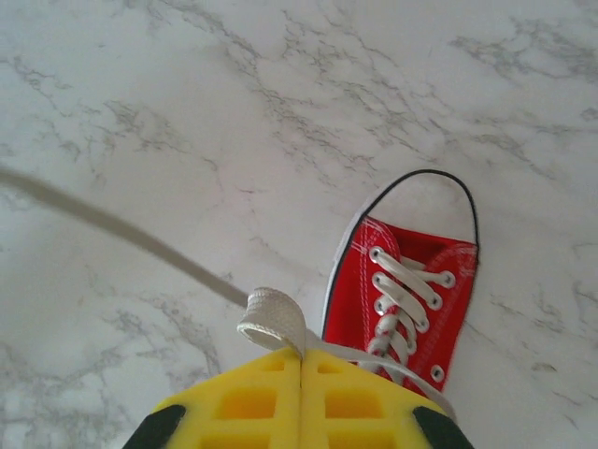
(1) Which is nearer to the camera, would you say: pixel (98, 70) or pixel (439, 244)?
Solution: Pixel (439, 244).
(2) Is pixel (514, 357) nearer to the point the photo was taken from than pixel (42, 160)?
Solution: Yes.
(3) how far between pixel (322, 58) and pixel (470, 357)
Report lengths in cm.
Solution: 26.5 cm.
(4) What's the camera depth reading for pixel (470, 357), in cm?
Solution: 24.4 cm.
(5) How far from pixel (160, 251) is pixel (439, 244), in cm?
Solution: 20.7 cm.
(6) What's the distance to pixel (322, 58) from the camera position, in cm?
Solution: 32.1 cm.
